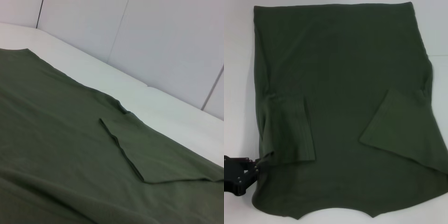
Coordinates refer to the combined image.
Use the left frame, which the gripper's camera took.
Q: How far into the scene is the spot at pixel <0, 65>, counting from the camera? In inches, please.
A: Around 25 in
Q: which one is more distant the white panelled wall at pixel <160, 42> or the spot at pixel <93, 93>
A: The white panelled wall at pixel <160, 42>
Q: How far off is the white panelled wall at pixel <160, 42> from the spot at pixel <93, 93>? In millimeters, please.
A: Around 389 mm
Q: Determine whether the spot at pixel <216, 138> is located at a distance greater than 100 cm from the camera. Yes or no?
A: No
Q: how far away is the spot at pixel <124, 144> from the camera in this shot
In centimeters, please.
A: Around 48 cm
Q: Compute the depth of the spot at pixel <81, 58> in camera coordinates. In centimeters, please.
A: Around 99 cm
